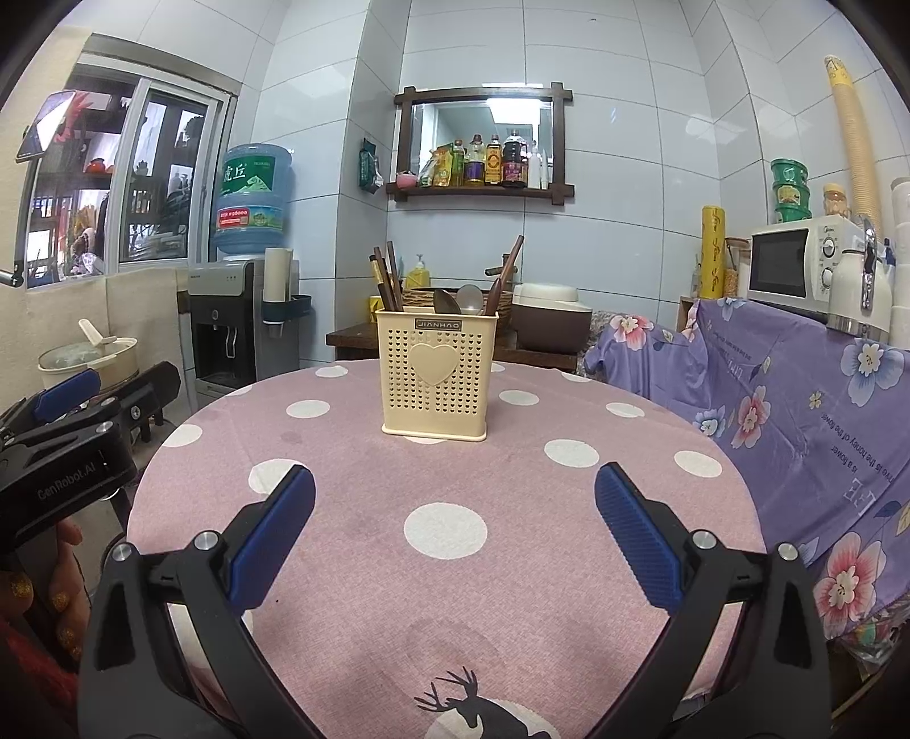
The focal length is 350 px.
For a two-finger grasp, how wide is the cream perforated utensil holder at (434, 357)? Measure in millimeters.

130

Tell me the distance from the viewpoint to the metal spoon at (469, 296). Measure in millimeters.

443

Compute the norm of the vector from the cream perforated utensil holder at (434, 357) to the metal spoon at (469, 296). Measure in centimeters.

9.8

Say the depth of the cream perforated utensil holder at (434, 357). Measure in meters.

0.405

